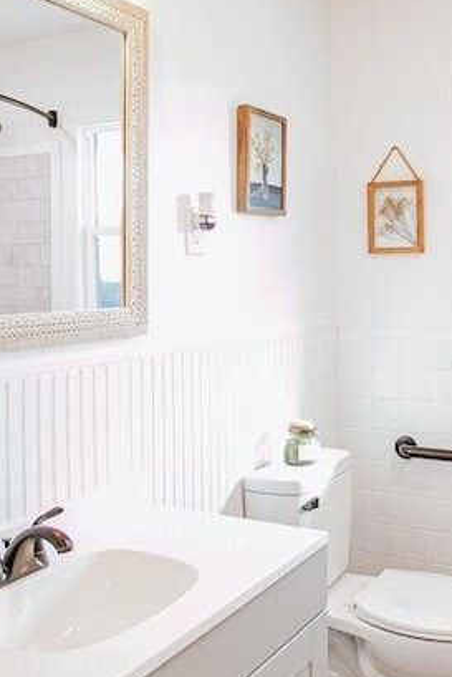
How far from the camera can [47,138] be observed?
5.22ft

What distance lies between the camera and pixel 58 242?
163 centimetres

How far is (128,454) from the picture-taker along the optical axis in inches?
74.4

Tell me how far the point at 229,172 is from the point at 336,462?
36.9 inches

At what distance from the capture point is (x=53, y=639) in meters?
1.47

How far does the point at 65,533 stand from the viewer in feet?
5.18

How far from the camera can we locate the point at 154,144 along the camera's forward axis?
1.91 meters

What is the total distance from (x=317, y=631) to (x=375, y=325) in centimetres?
141

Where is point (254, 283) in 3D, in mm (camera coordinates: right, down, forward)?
(93, -177, 2371)

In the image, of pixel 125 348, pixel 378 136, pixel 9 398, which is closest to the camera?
pixel 9 398

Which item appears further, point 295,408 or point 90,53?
point 295,408

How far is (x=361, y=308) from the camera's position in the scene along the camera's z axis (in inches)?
112

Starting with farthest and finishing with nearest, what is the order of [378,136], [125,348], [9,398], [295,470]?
[378,136], [295,470], [125,348], [9,398]

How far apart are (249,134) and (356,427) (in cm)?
121

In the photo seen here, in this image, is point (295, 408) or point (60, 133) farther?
point (295, 408)

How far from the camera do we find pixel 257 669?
1.41 metres

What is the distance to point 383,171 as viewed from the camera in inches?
108

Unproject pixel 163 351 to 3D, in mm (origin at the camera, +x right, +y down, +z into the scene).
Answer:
(-154, 26, 1983)

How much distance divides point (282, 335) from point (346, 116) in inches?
35.9

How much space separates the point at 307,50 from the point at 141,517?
1.73 metres

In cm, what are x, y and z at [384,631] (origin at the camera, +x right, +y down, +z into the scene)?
(43, 76, 207)

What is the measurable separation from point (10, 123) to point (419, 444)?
1.84 m

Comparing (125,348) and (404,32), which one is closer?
(125,348)
